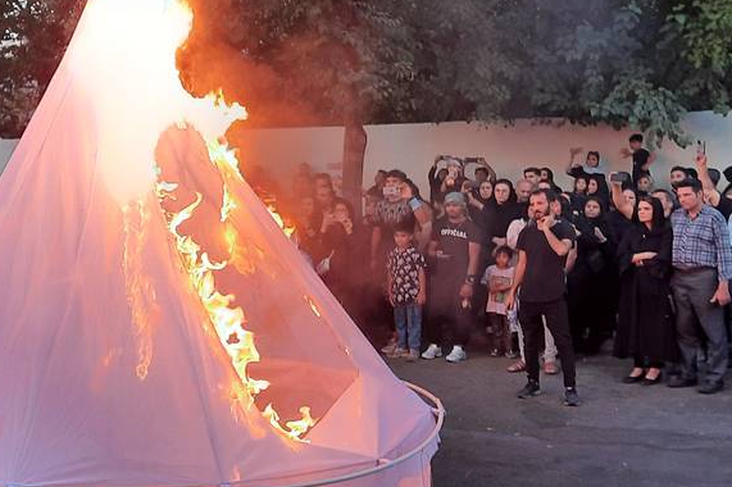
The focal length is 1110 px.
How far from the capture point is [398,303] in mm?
11758

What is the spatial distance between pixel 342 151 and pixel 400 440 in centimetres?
1457

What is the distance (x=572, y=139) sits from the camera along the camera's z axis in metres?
18.5

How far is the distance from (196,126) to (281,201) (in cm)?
800

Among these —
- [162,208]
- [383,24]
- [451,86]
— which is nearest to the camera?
[162,208]

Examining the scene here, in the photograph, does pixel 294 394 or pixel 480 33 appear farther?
pixel 480 33

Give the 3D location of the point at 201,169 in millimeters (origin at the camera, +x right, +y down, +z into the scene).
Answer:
(-841, -377, 5639)

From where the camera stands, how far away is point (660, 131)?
1652cm

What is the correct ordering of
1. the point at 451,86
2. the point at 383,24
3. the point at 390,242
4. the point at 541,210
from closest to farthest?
the point at 541,210
the point at 390,242
the point at 383,24
the point at 451,86

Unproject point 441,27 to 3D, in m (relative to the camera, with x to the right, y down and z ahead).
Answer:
(1.06, -3.07, 15.95)

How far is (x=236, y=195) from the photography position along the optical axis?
5.81 metres

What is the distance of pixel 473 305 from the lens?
12.0 meters

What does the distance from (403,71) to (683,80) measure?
186 inches

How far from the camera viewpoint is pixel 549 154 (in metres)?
18.8

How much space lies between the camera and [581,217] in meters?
12.1

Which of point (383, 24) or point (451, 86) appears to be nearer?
point (383, 24)

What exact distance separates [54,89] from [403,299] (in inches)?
253

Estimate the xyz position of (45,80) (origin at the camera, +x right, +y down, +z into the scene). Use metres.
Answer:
(-5.06, -2.58, 17.23)

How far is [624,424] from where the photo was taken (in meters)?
9.01

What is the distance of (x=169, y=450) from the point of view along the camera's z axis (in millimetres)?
4873

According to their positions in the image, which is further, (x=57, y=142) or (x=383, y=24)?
(x=383, y=24)

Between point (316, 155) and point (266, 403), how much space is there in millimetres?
15199

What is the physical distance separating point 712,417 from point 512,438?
5.89 feet
